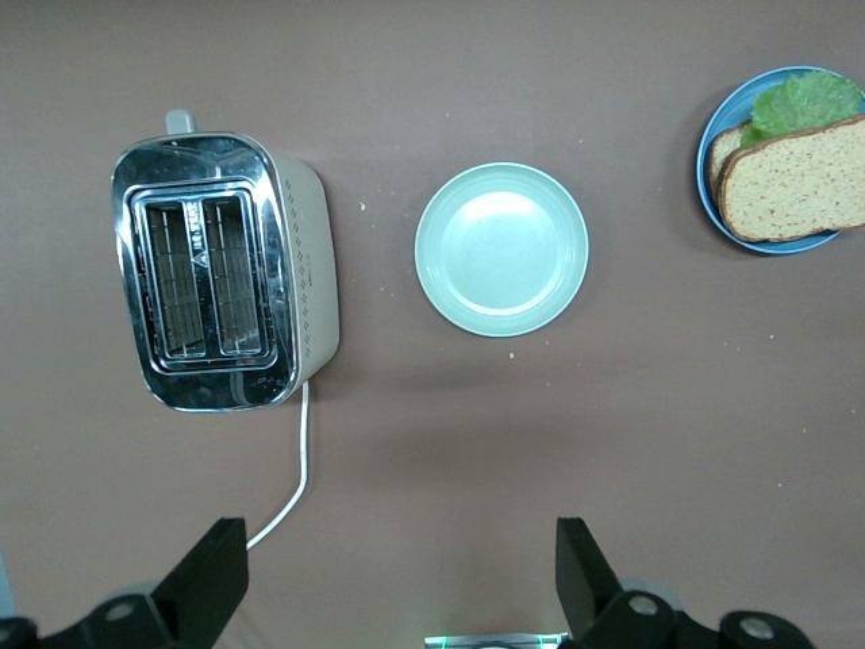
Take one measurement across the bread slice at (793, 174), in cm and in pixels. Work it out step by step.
Actual size ≈ 10.8 cm
Opposite edges: (786, 136), (805, 236)
Size in the image = √((805 - 786)² + (236 - 136)²) = 102 px
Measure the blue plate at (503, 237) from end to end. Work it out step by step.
Actual size ≈ 19.8 cm
Opposite edges: (502, 162), (502, 335)
Size in the image = 335 - 162 = 173 px
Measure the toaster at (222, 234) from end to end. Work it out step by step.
Actual size ≈ 24.3 cm
Opposite edges: (210, 132), (245, 408)
Size in the image = √((245 - 210)² + (408 - 132)²) = 278 px
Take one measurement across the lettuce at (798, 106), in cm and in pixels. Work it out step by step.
Actual size ≈ 5.8 cm
Opposite edges: (790, 76), (804, 128)
Size in the image = √((804 - 790)² + (128 - 76)²) = 54 px
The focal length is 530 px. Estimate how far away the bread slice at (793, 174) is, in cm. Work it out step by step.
Distance = focal length · actual size / size in the image = 530 · 10.8 / 102 = 56.1 cm
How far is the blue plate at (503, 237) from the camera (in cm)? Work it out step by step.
Distance = focal length · actual size / size in the image = 530 · 19.8 / 173 = 60.7 cm
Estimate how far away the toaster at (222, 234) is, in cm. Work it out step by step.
Distance = focal length · actual size / size in the image = 530 · 24.3 / 278 = 46.3 cm
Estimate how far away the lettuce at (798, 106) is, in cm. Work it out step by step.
Distance = focal length · actual size / size in the image = 530 · 5.8 / 54 = 56.9 cm
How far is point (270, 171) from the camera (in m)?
0.45
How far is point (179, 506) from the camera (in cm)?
70.2
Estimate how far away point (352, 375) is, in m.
0.66
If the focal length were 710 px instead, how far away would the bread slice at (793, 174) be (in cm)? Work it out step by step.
Distance = focal length · actual size / size in the image = 710 · 10.8 / 102 = 75.2 cm
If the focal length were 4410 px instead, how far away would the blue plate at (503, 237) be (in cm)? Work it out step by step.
Distance = focal length · actual size / size in the image = 4410 · 19.8 / 173 = 504.7 cm
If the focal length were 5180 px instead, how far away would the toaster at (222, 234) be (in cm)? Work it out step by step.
Distance = focal length · actual size / size in the image = 5180 · 24.3 / 278 = 452.8 cm
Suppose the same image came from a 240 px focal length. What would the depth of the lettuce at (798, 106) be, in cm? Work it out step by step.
Distance = focal length · actual size / size in the image = 240 · 5.8 / 54 = 25.8 cm
